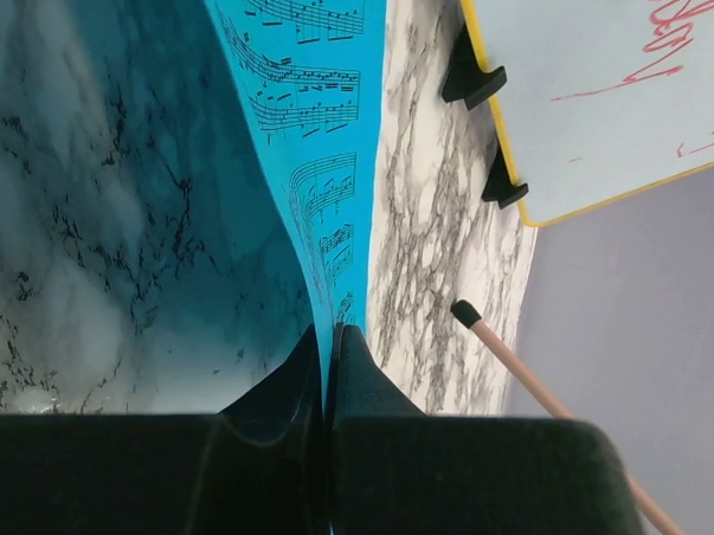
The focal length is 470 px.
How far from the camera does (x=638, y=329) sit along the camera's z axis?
679 mm

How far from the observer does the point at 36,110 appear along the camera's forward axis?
0.121m

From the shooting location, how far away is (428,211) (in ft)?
1.121

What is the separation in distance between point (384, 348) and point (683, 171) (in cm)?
35.6

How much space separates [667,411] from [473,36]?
27.13 inches

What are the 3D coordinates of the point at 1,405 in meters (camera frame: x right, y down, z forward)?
(-0.102, 0.040, 0.131)

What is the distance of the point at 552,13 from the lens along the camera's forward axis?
0.271 metres

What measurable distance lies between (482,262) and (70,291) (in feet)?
1.355

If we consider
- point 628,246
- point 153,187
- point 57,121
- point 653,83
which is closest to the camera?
point 57,121

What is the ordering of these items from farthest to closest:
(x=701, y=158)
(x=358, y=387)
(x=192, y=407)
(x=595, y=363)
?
(x=595, y=363), (x=701, y=158), (x=192, y=407), (x=358, y=387)

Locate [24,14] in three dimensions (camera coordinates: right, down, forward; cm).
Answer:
(-8.2, -6.2, 11.4)

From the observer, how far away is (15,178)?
121 millimetres

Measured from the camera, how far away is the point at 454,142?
34.9 centimetres

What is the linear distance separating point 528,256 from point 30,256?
651 millimetres

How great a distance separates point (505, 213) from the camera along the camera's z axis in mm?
516

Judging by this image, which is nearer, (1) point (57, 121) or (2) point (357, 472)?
(2) point (357, 472)

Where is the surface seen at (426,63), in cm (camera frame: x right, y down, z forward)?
(4.2, -12.4, 28.3)

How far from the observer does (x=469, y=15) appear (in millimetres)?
263

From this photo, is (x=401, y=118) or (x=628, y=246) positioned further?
(x=628, y=246)

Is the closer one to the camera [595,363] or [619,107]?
[619,107]

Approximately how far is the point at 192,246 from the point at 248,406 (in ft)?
0.352

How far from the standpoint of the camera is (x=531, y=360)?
0.804m

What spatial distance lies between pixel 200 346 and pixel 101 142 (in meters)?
0.088
